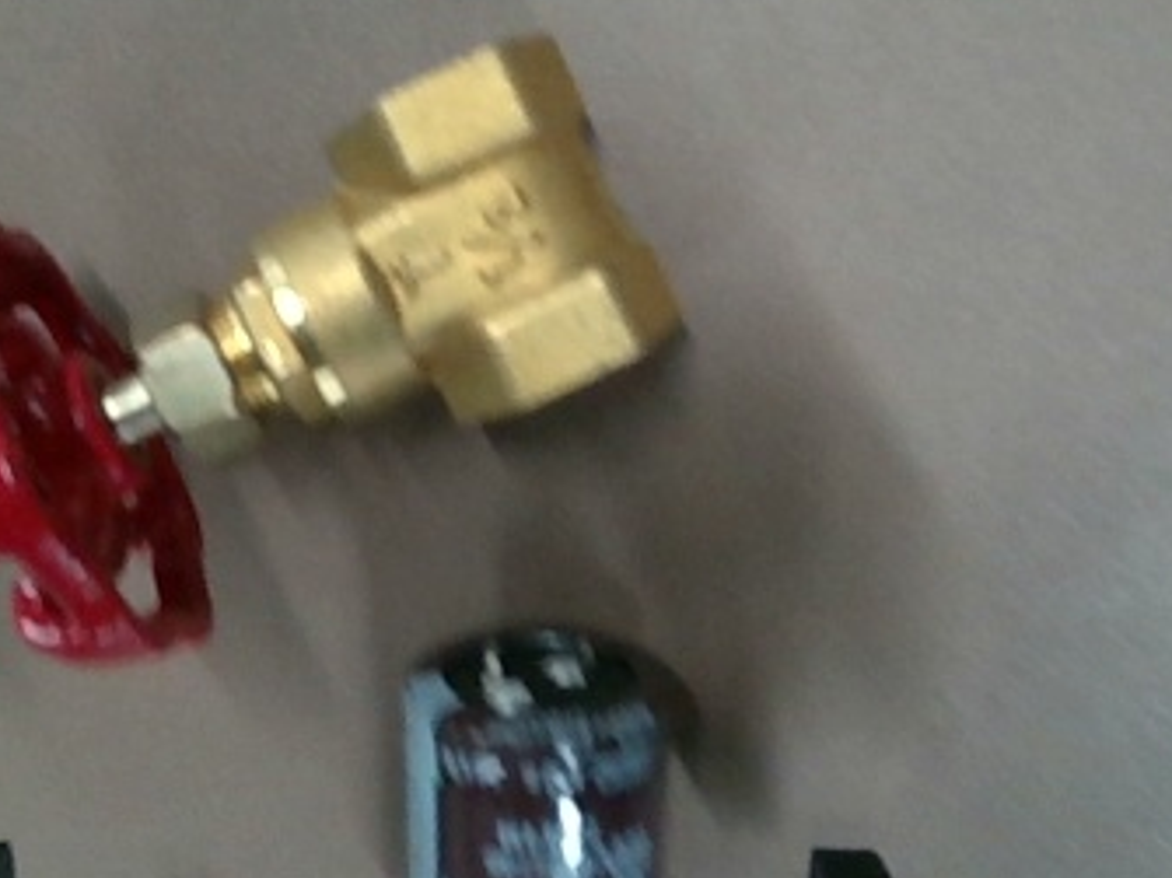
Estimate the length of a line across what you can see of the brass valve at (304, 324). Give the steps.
True size: about 5.7 cm
Endpoints: (111, 415), (605, 183)
Apparent size = sqrt((605 - 111)^2 + (415 - 183)^2) = 546 px
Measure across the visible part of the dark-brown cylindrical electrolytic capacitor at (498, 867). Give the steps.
True size: about 2.8 cm
Endpoints: (411, 867), (659, 867)
Apparent size = 659 - 411 = 248 px
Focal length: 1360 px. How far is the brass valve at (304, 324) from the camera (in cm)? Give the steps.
Distance = focal length * true size / apparent size = 1360 * 5.7 / 546 = 14.2 cm
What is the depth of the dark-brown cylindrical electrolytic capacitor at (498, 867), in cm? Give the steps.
Distance = focal length * true size / apparent size = 1360 * 2.8 / 248 = 15.4 cm
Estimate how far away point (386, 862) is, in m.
0.181
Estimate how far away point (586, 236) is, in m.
0.137
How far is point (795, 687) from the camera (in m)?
0.164
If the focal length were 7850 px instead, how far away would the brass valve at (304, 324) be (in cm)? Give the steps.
Distance = focal length * true size / apparent size = 7850 * 5.7 / 546 = 82.0 cm
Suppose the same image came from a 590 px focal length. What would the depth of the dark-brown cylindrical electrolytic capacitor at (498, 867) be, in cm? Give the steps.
Distance = focal length * true size / apparent size = 590 * 2.8 / 248 = 6.7 cm
